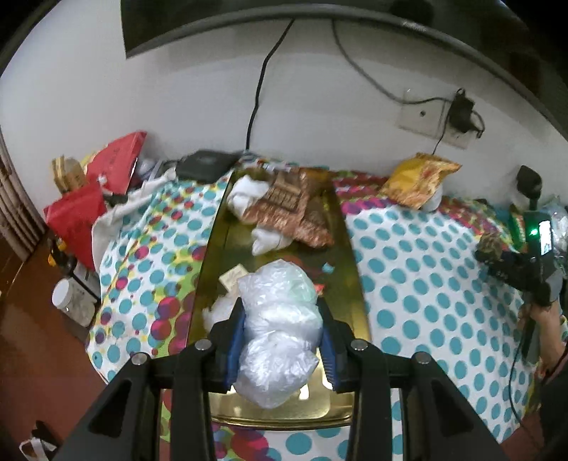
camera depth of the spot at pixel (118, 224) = 34.3 cm
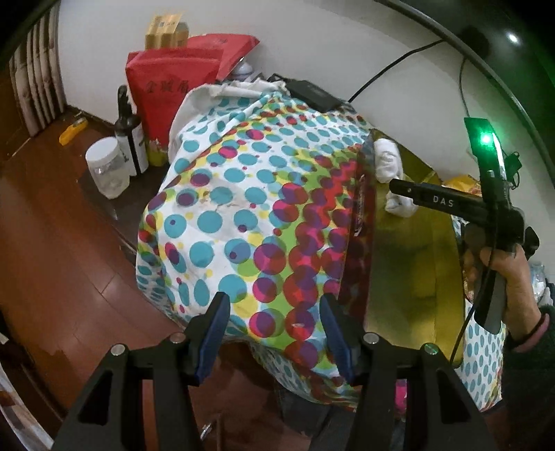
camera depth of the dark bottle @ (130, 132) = 28.1 cm
